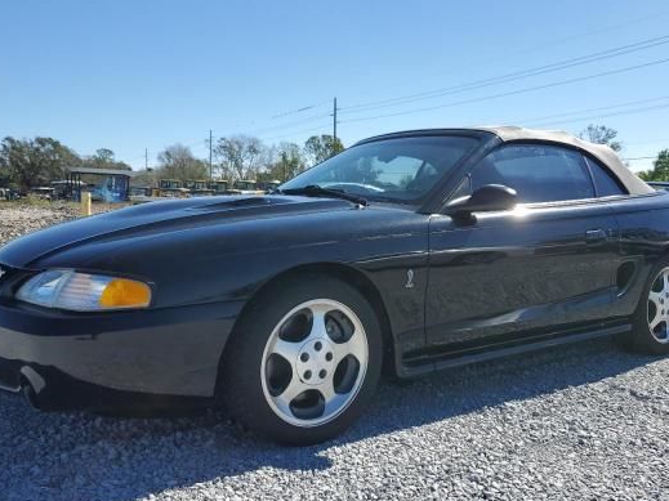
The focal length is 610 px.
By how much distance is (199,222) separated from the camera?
2.69 m

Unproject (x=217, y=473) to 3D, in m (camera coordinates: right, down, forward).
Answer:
(-0.44, 0.84, 2.29)

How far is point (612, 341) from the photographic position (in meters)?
4.37

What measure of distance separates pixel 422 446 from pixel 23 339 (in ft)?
5.32

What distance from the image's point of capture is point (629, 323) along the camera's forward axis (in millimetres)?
3937

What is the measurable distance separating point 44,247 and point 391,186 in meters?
1.72

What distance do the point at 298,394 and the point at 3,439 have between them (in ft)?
4.04

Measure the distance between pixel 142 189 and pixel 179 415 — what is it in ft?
186

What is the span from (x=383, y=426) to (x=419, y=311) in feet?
1.82

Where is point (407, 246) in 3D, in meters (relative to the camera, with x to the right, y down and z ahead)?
(0.34, -0.02, 2.80)

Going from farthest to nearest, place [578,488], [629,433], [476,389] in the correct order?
[476,389] → [629,433] → [578,488]

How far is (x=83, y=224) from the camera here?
2965mm

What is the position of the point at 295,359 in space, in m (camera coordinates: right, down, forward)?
(-0.16, 0.46, 2.54)

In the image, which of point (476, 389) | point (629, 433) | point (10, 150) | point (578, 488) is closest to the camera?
point (578, 488)

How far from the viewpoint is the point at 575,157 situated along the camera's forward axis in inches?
154

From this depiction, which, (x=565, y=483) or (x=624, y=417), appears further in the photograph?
(x=624, y=417)

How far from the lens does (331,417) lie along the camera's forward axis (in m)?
2.60

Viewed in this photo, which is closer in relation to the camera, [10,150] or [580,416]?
[580,416]

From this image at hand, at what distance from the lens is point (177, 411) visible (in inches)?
95.3

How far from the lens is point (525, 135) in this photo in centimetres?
363

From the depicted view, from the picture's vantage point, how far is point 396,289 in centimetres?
277

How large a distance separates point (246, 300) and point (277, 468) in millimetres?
656

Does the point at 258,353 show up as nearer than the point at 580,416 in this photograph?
Yes
